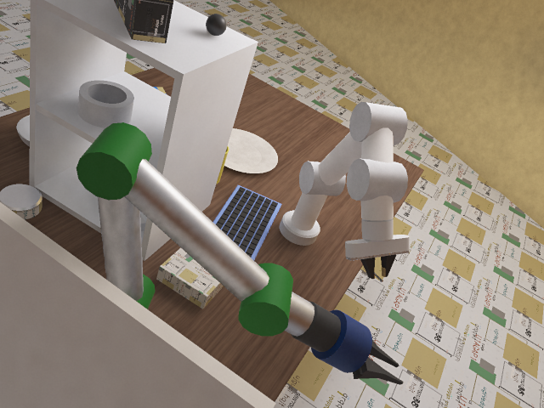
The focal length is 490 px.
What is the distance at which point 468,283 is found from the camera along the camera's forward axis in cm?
234.6

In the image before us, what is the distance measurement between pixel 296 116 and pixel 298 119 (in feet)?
0.05

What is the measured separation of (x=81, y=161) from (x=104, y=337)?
0.23 m

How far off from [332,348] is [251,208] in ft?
1.91

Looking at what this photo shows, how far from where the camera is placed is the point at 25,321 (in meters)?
0.72

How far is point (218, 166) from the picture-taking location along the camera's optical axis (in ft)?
3.81

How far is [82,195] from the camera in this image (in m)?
1.12

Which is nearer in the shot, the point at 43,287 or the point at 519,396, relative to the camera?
the point at 43,287

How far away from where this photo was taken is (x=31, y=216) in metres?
1.04

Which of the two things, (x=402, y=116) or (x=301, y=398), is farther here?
(x=301, y=398)

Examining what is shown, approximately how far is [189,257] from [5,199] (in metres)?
0.40

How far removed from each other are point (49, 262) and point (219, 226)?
1.917 ft

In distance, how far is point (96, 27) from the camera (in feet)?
2.71

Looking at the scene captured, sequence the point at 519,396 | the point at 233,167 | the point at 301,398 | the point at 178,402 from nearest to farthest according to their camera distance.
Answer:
1. the point at 178,402
2. the point at 233,167
3. the point at 301,398
4. the point at 519,396

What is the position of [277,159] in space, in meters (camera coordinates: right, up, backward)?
(0.017, 0.135, -1.492)

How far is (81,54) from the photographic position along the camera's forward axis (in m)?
1.02

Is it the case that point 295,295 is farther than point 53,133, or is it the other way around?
point 53,133

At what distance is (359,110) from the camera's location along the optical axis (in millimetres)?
964

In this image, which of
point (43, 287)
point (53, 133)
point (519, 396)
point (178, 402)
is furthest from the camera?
point (519, 396)

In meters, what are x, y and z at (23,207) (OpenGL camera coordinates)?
(-0.512, -0.008, -1.016)

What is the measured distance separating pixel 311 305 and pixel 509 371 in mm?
1618

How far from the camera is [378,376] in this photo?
800mm

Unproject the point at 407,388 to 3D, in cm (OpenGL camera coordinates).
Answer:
(48.6, -65.9, -176.9)
